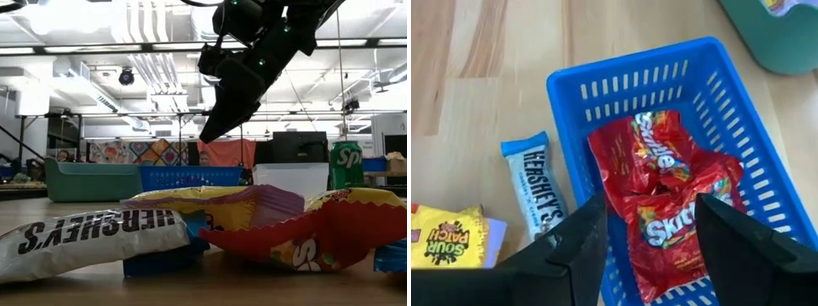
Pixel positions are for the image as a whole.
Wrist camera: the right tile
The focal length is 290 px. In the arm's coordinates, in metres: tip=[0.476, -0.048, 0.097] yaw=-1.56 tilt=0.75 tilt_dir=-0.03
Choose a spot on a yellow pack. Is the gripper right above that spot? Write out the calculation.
Yellow pack: at (431, 238)
Where the gripper would land: (645, 233)
Gap right in the picture ≈ -0.121 m
Gap up in the picture ≈ -0.004 m
Picture right, in the arm's axes = (cos(yaw), sin(yaw)) = (cos(-1.56), sin(-1.56)) = (0.011, -1.000)
Picture up, in the arm's axes = (-sin(yaw), cos(yaw)) = (1.000, 0.011)
Move = gap right × picture right + gap up × picture up = -0.121 × (0.011, -1.000) + (-0.004) × (1.000, 0.011) = (-0.005, 0.121) m
New position = tip + move = (0.476, -0.048) + (-0.005, 0.121) = (0.471, 0.073) m
Length of the move = √((-0.005)² + 0.121²) = 0.121 m
Lined up (within 0.02 m)? 0.121 ≥ 0.02, so no
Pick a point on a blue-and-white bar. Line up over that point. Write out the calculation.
Blue-and-white bar: at (539, 183)
Where the gripper would land: (645, 233)
Gap right in the picture ≈ -0.068 m
Gap up in the picture ≈ 0.034 m
Picture right, in the arm's axes = (cos(yaw), sin(yaw)) = (cos(-1.56), sin(-1.56)) = (0.011, -1.000)
Picture up, in the arm's axes = (-sin(yaw), cos(yaw)) = (1.000, 0.011)
Move = gap right × picture right + gap up × picture up = -0.068 × (0.011, -1.000) + 0.034 × (1.000, 0.011) = (0.033, 0.068) m
New position = tip + move = (0.476, -0.048) + (0.033, 0.068) = (0.509, 0.020) m
Length of the move = √(0.033² + 0.068²) = 0.076 m
Lined up before moving (within 0.02 m)? 0.076 ≥ 0.02, so no
